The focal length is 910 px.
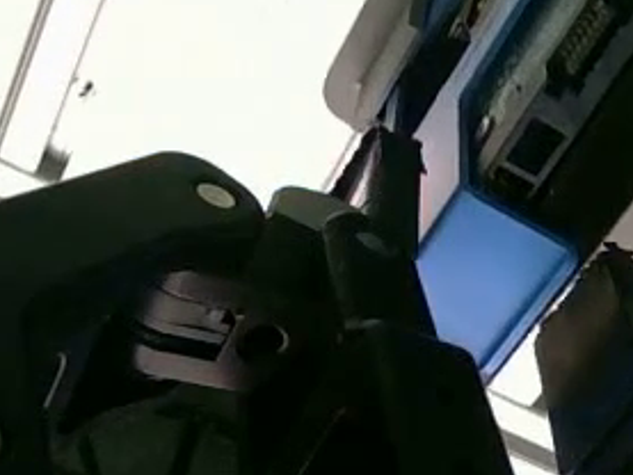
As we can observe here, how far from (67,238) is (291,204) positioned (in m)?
0.040

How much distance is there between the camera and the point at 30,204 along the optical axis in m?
0.094

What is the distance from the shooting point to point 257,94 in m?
0.301

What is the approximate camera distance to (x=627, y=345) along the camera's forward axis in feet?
0.419

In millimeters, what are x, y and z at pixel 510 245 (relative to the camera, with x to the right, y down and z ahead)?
(29, 1, 135)

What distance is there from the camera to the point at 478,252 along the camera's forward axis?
13.6cm

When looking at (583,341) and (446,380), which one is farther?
(583,341)

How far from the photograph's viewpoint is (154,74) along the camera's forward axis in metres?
0.302

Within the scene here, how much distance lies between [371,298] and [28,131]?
240 millimetres

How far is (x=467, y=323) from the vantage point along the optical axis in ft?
0.463

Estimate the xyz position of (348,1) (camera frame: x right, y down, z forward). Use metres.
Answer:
(0.010, -0.072, 0.282)

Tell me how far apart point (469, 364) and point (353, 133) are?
0.216 meters

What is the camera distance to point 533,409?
0.349 metres

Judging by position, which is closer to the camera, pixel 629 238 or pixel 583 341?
pixel 583 341

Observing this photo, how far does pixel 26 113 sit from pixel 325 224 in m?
0.221

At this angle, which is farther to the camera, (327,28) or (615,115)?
(327,28)

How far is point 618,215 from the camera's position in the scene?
0.135 m

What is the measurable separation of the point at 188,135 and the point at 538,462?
0.620ft

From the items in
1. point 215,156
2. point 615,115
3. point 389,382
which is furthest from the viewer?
point 215,156

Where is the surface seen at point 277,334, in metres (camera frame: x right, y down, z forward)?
(-0.004, 0.011, 0.108)

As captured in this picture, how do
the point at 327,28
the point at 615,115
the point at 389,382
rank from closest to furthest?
the point at 389,382
the point at 615,115
the point at 327,28

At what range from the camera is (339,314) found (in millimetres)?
100

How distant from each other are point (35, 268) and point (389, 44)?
20.2cm
